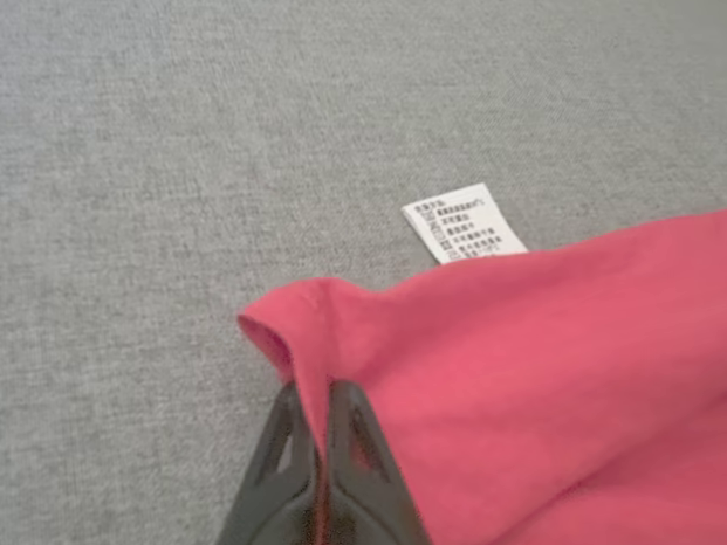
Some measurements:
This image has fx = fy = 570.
* **the surface at (295, 322) depth value:** 0.104 metres
* **the surface at (541, 281) depth from viewpoint:** 0.137 metres
* **the surface at (98, 371) range from camera:** 0.103 metres
* **depth at the surface at (124, 408):** 0.100 metres
* **extra camera distance the surface at (584, 64) compared to the surface at (434, 418):** 0.113 metres
* **the surface at (584, 64) / the surface at (98, 371) distance:** 0.197 metres
* **Euclidean the surface at (541, 281)–the surface at (434, 418):** 0.048 metres
* **3D dist the surface at (557, 151) to the surface at (295, 322):** 0.113 metres
